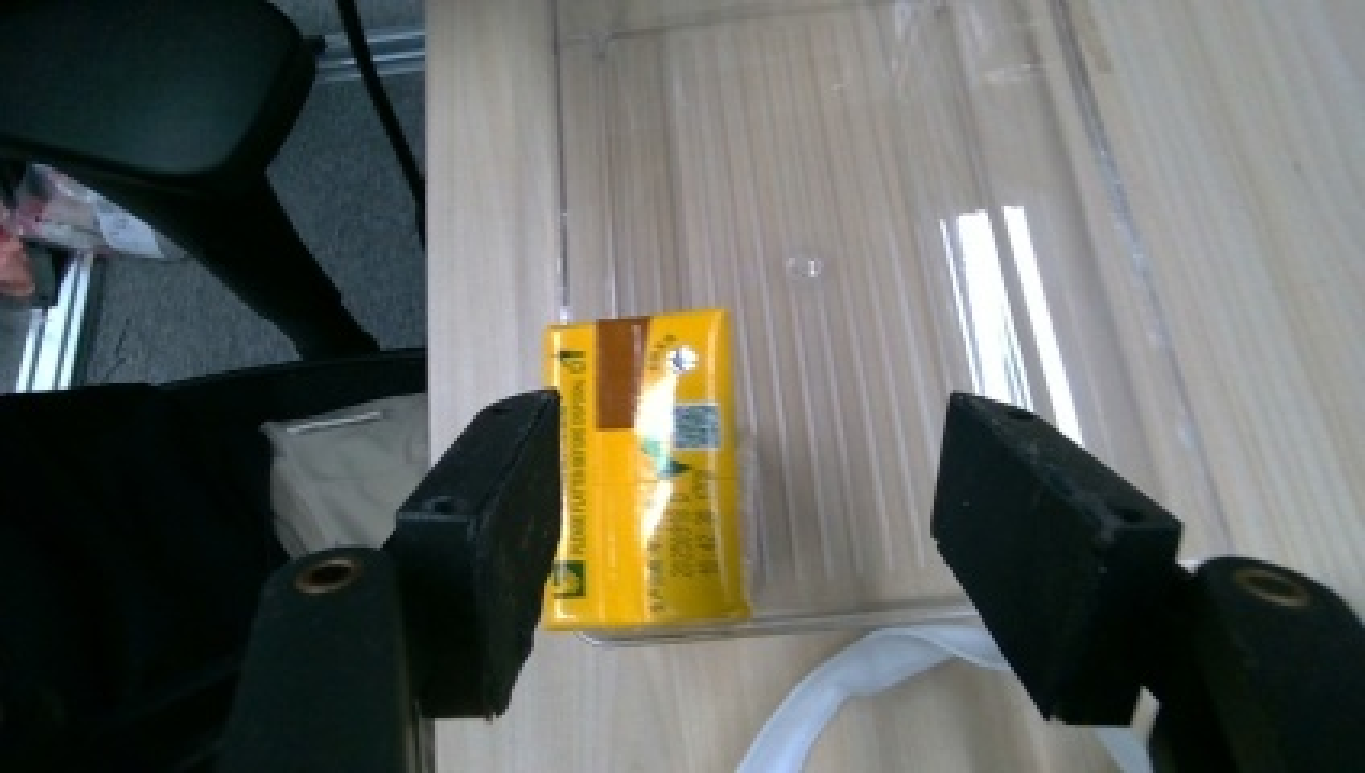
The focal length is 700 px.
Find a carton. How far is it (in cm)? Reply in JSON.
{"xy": [645, 468], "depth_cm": 13.8}
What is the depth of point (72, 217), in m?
0.99
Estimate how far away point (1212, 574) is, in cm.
6.4
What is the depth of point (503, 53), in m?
0.32
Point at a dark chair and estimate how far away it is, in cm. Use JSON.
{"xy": [162, 98], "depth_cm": 26.6}
